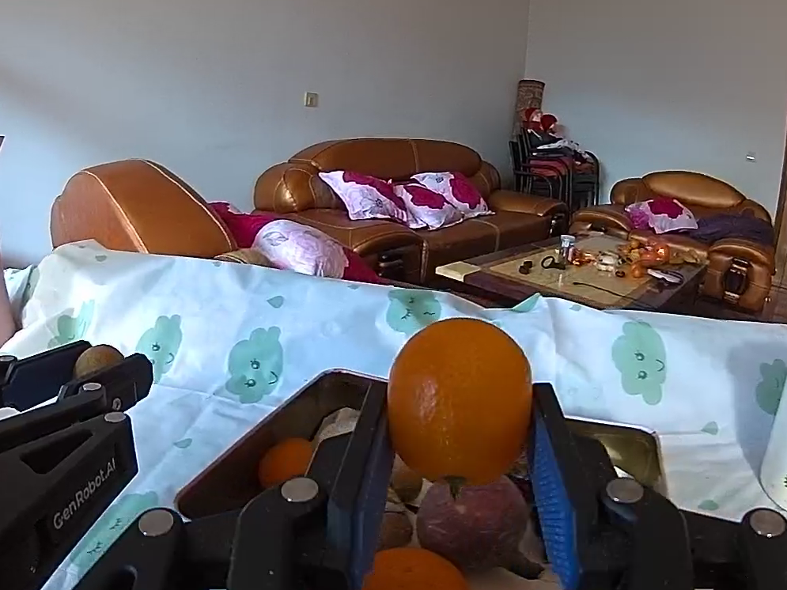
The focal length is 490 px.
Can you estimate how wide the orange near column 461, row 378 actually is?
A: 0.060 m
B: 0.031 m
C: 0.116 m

B

